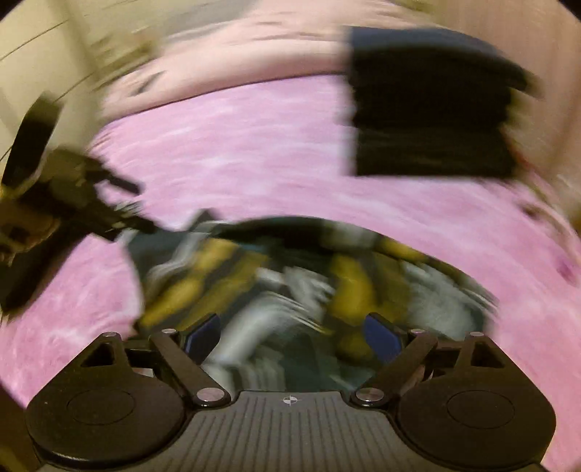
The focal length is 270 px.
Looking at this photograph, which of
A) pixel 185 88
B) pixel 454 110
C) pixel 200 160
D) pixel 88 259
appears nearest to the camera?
pixel 454 110

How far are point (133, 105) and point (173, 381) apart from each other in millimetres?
1271

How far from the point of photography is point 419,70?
0.331 meters

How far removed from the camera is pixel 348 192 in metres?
0.412

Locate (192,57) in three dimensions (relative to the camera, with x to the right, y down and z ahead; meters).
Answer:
(-0.395, -0.823, 0.859)

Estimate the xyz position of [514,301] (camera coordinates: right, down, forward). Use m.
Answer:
(0.280, 0.058, 0.244)

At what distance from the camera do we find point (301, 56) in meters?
0.762

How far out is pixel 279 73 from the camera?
2.645 feet

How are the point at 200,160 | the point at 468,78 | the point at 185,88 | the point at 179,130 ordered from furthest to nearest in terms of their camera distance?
the point at 185,88 > the point at 179,130 > the point at 200,160 > the point at 468,78

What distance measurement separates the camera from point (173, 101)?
0.870 m

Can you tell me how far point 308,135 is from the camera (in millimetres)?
531

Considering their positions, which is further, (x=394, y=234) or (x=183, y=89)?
(x=183, y=89)

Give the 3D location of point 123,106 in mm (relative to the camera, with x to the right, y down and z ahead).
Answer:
(-746, -672, 933)

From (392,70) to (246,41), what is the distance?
804 mm

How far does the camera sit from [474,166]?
0.379 meters

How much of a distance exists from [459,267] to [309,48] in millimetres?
873

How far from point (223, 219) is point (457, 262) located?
356mm

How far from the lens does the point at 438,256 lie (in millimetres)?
310

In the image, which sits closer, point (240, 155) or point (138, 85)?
point (240, 155)

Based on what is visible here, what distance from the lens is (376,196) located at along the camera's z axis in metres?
0.394

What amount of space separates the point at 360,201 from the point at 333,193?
0.153 feet

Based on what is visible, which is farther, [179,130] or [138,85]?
[138,85]

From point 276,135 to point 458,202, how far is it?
0.393 meters
